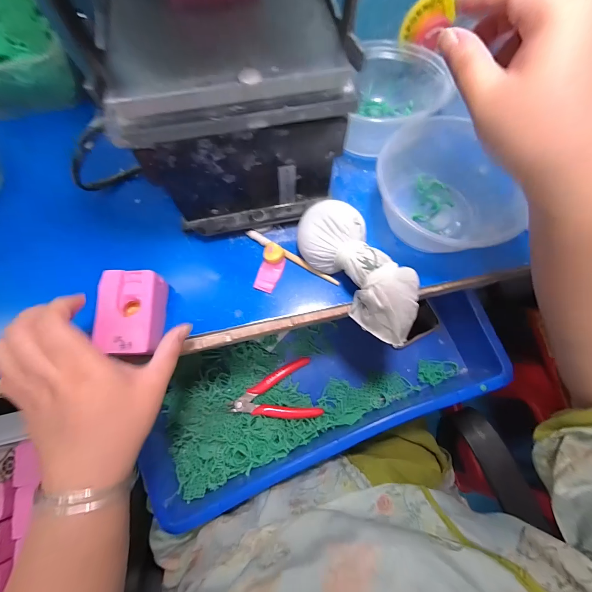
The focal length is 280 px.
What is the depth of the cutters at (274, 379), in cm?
37.3
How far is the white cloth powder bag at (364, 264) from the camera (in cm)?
25.8
